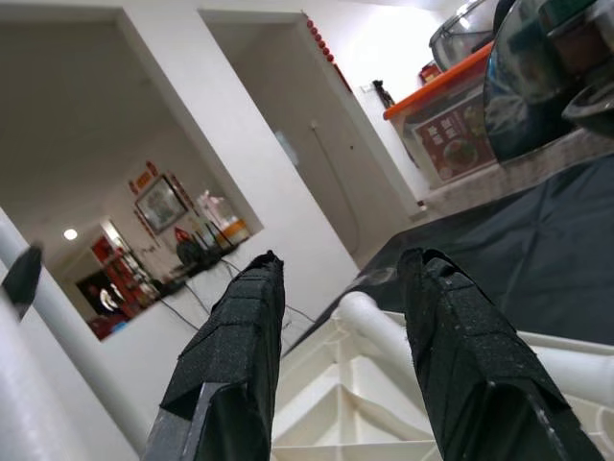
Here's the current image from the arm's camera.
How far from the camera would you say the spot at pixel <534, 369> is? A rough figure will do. Around 6 cm.
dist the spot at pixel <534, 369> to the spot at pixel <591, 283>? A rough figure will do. It's about 37 cm.
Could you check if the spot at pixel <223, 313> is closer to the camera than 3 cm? no
